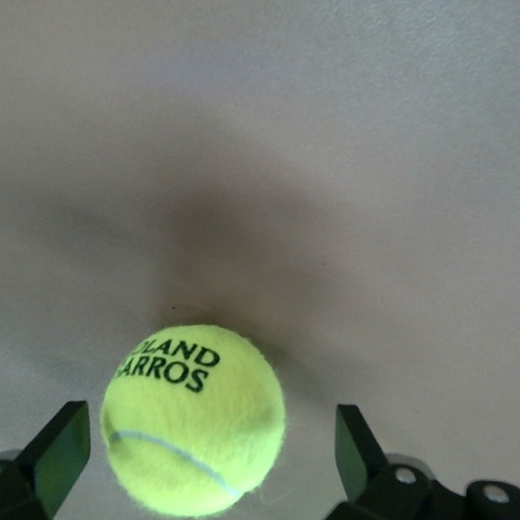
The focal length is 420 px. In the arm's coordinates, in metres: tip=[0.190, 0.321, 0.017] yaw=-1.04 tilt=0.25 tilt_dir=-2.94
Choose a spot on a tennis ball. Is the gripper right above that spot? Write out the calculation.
Tennis ball: at (193, 416)
Spot straight below the gripper: (216, 414)
Gap right in the image: about -0.003 m
Gap up in the image: about 0.025 m
Image right, in the arm's axes = (cos(yaw), sin(yaw)) = (cos(-1.04), sin(-1.04)) = (0.506, -0.862)
Image up, in the arm's axes = (-sin(yaw), cos(yaw)) = (0.862, 0.506)
Move = gap right * image right + gap up * image up = -0.003 * (0.506, -0.862) + 0.025 * (0.862, 0.506) = (0.020, 0.015) m
Goal = tip + move = (0.190, 0.321) + (0.020, 0.015) = (0.210, 0.336) m
Distance to move = sqrt(0.020^2 + 0.015^2) = 0.025 m
Lined up (within 0.02 m)? 0.025 >= 0.02, so no
